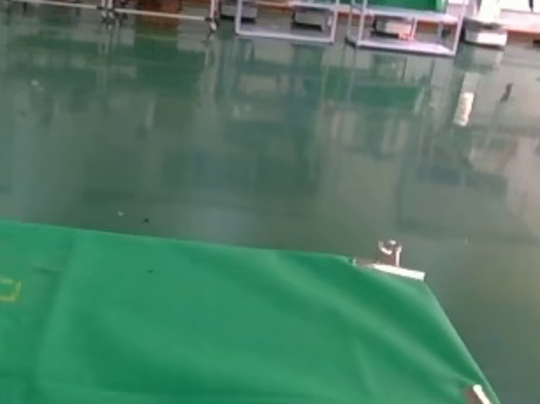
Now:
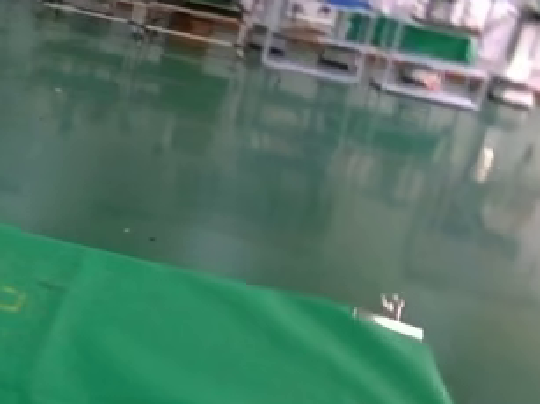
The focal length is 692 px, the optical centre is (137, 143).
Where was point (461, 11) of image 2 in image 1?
out of view
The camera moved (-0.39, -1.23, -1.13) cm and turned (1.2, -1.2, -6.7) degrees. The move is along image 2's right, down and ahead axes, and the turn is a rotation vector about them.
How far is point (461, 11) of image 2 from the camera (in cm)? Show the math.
Same point in image 1: out of view, so can't triangulate
Depth ≈ 559.6 cm
